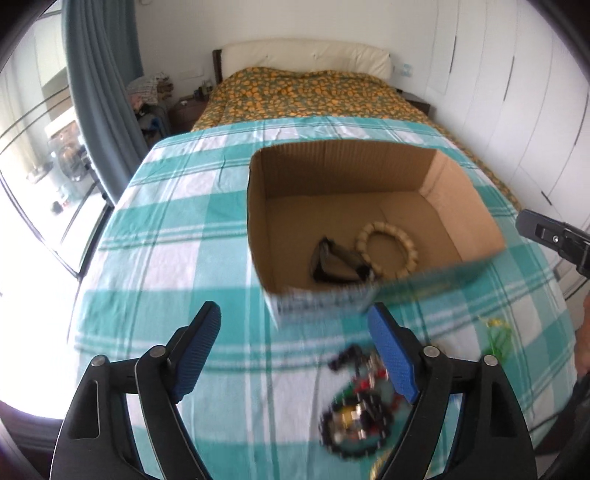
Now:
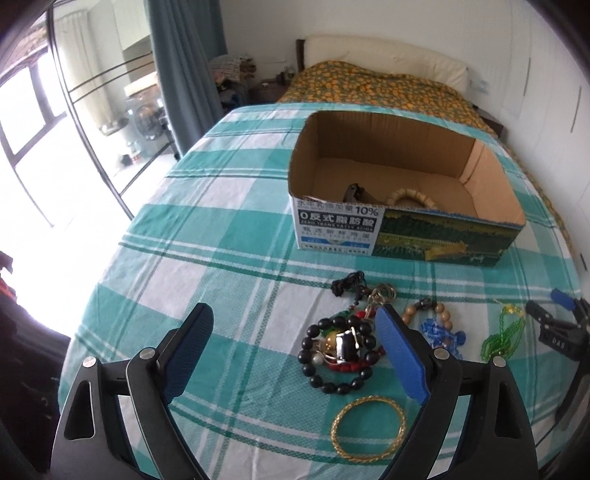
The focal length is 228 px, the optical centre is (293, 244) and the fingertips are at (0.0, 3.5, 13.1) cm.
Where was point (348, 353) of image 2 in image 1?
[367, 427]
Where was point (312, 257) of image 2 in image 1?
[296, 334]
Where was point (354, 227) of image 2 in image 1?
[342, 304]
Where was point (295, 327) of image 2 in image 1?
[305, 414]
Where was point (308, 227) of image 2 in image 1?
[290, 314]
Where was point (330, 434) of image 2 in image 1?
out of view
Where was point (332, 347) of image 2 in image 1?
[348, 424]
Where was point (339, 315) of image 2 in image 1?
[347, 395]
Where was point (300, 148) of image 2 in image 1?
[252, 208]
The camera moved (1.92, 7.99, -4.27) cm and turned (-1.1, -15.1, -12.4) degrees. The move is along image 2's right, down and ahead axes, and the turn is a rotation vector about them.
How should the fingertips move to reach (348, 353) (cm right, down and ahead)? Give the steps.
Match in image 1: (367, 427)
Lens distortion: too large to triangulate
Depth: about 17.3 cm
Right of the camera: about 4.7 cm
Down from the camera: about 9.2 cm
From the fingertips = (right, down, depth) - fingertips = (4.7, 9.2, 17.3) - (0.0, 3.5, 13.1) = (4.7, 5.7, 4.2) cm
Is that point where the fingertips would close? no
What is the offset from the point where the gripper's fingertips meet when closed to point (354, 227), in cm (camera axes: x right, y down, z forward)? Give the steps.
Match in image 1: (342, 304)
Lens distortion: small
Without the rotation = (342, 304) rotated by (1.1, 15.1, 12.4) degrees = (394, 321)
Disparity in y = 321 - 227 = 94 px
Pixels from centre = 321 - 244 = 77 px
Depth = (focal length * move down - pixels from centre * move ahead) / disparity = (228 * 7.99 - 77 * (-4.27)) / 94 = (1821.72 - (-328.79)) / 94 = 2150.51 / 94 = 22.9 cm
Right of the camera: about 6.4 cm
Down from the camera: about -1.8 cm
From the fingertips = (right, down, depth) - fingertips = (6.4, -1.8, 22.9) - (0.0, 3.5, 13.1) = (6.4, -5.3, 9.8) cm
Is that point where the fingertips would close? no
